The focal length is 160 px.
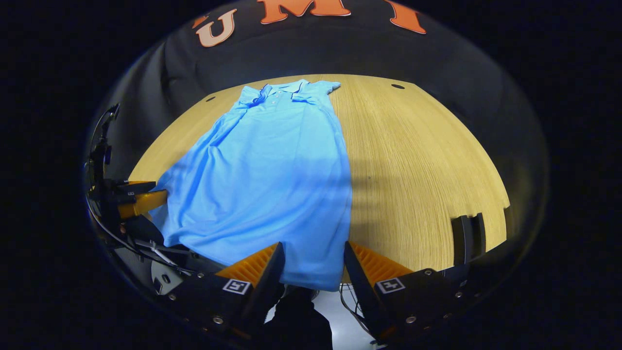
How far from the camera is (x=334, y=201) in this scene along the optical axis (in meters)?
0.161

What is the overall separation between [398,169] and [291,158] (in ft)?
0.475

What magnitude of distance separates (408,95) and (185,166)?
62.6cm

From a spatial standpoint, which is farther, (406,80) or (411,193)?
(406,80)

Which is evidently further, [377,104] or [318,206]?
[377,104]

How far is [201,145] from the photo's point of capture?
0.249 metres

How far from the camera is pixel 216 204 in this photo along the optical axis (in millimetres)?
172

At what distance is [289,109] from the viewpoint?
1.002 feet

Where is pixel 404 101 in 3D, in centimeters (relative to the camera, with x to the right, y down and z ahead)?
(25.2, -24.0, 32.1)

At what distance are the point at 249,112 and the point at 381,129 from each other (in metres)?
0.286

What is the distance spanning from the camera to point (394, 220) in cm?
14.2

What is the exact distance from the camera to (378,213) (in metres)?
0.150

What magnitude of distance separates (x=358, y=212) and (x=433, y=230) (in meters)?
0.095

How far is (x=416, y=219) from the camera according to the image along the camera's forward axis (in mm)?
138

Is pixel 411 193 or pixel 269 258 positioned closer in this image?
pixel 269 258

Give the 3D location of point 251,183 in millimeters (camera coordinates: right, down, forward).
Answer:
(-77, 6, 189)

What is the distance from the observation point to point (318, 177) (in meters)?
0.181

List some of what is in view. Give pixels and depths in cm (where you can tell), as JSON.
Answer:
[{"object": "collar", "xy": [279, 90], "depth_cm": 40.4}, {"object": "shirt", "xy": [272, 165], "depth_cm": 20.4}, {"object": "black clamp", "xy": [466, 233]}]
